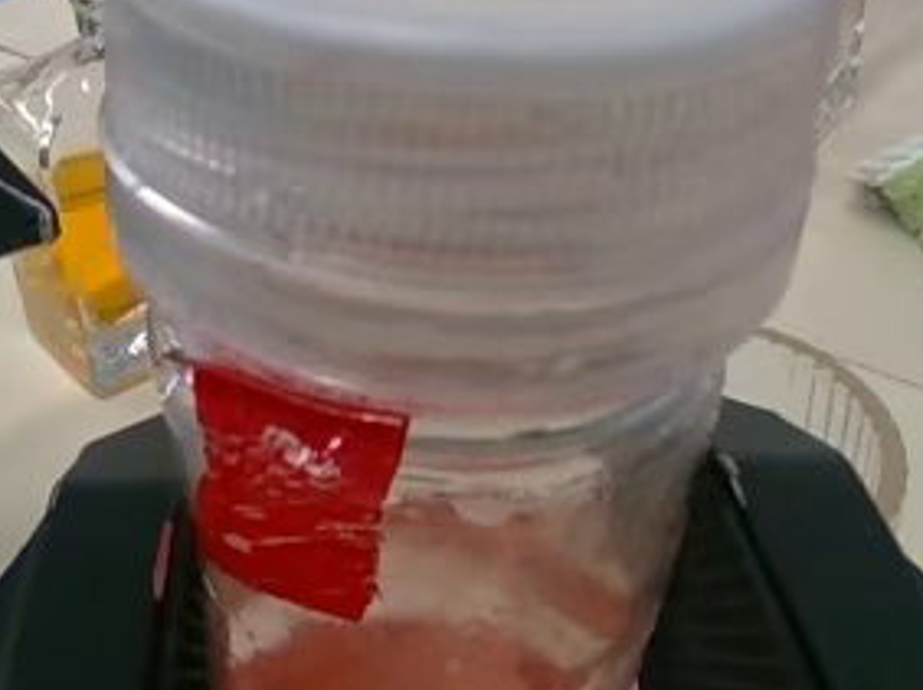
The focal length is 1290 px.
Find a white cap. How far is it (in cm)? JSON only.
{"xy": [443, 148], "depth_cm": 5.7}
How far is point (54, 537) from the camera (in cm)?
6.9
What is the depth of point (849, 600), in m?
0.064
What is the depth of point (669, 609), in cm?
8.0
